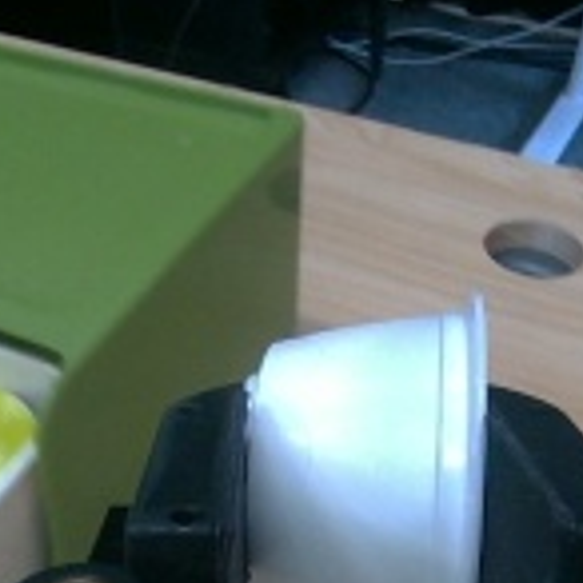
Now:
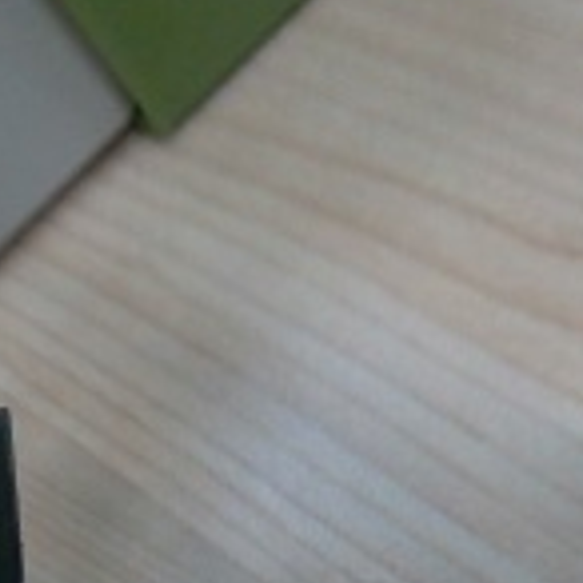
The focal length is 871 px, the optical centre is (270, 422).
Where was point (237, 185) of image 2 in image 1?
out of view
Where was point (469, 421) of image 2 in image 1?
out of view
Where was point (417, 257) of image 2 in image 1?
out of view
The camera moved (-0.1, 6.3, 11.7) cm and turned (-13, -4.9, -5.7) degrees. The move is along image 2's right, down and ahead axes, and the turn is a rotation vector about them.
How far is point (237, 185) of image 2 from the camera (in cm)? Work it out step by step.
Match in image 1: out of view, so can't triangulate
Depth: about 16.3 cm
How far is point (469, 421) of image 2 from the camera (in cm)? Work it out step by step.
Match in image 1: out of view, so can't triangulate
Depth: about 13.7 cm
